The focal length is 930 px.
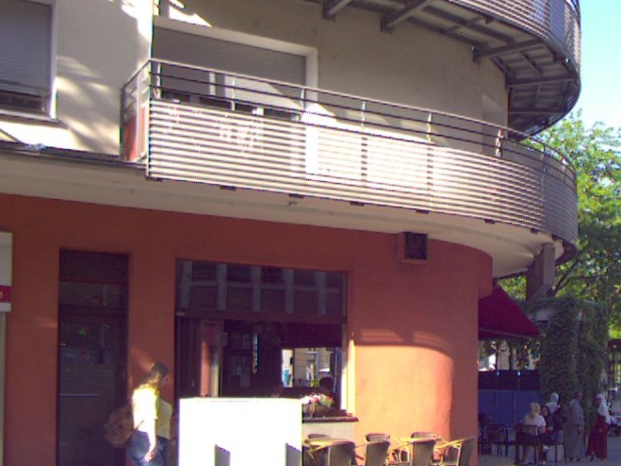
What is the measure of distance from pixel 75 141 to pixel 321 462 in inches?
195

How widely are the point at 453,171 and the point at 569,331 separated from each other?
75.4 feet

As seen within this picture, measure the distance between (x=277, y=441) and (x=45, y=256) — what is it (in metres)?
4.44

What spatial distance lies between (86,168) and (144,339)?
7.82ft

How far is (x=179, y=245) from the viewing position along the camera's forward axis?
12.6 metres

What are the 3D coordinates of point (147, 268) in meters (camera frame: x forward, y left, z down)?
(12.37, 2.12, 0.46)

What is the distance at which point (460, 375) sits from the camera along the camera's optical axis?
14.8 metres

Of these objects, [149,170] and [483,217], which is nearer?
[149,170]

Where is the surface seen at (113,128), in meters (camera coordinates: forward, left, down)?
(12.11, 2.45, -1.23)

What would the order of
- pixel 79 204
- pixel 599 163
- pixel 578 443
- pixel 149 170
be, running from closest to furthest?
1. pixel 149 170
2. pixel 79 204
3. pixel 578 443
4. pixel 599 163

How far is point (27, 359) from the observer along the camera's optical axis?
37.9 ft

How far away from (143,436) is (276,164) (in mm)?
3892

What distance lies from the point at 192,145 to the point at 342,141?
85.4 inches

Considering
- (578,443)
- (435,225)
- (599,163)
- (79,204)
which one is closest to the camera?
(79,204)

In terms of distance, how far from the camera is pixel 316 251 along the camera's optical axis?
13.6 m

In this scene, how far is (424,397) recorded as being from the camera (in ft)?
46.1

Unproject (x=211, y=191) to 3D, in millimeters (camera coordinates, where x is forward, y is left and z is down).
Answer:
(12125, 1247, -484)

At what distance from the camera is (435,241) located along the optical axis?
1453 cm

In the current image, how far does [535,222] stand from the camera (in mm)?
14118

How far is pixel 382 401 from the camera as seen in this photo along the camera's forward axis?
539 inches

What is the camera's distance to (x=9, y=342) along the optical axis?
1148 centimetres

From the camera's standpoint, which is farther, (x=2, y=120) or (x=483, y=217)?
(x=483, y=217)
